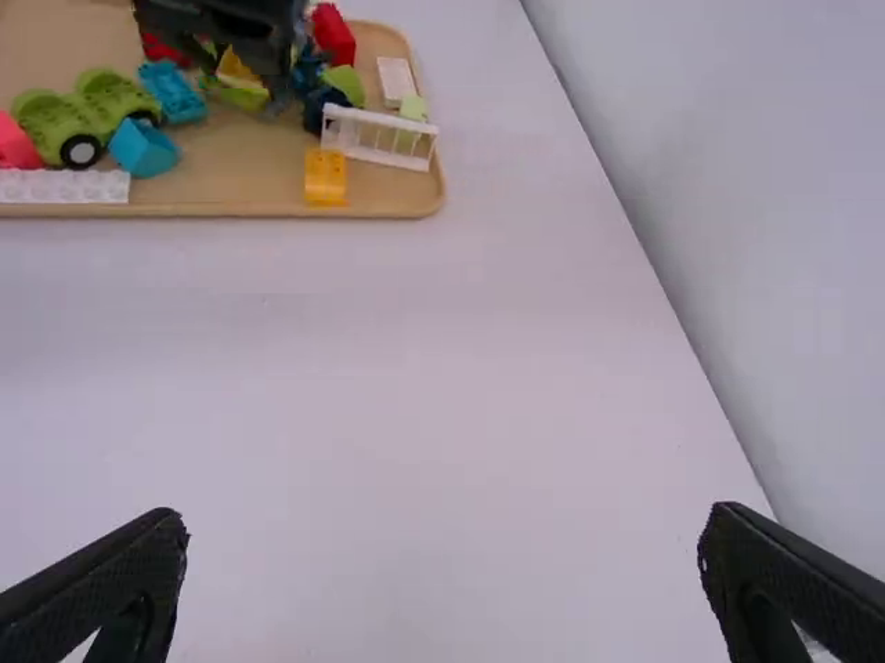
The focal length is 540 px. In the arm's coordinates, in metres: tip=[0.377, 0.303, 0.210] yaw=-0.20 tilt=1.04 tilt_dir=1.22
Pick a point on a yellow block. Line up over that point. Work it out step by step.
Yellow block: pixel (324, 165)
Where the gripper would land: (343, 635)
Error right in the image ≈ -0.048 m
Error up in the image ≈ 0.334 m
Image right, in the arm's axes = (cos(yaw), sin(yaw)) = (cos(-0.20), sin(-0.20)) = (0.980, -0.199)
Image up, in the arm's axes = (-sin(yaw), cos(yaw)) = (0.199, 0.980)
Move = error right · image right + error up · image up = -0.048 · (0.980, -0.199) + 0.334 · (0.199, 0.980) = (0.019, 0.337) m
Goal = tip + move = (0.377, 0.303) + (0.019, 0.337) = (0.396, 0.640) m
Length of the move = √(0.019² + 0.337²) = 0.338 m
Lined up to begin with (within 0.02 m)? 0.338 ≥ 0.02, so no
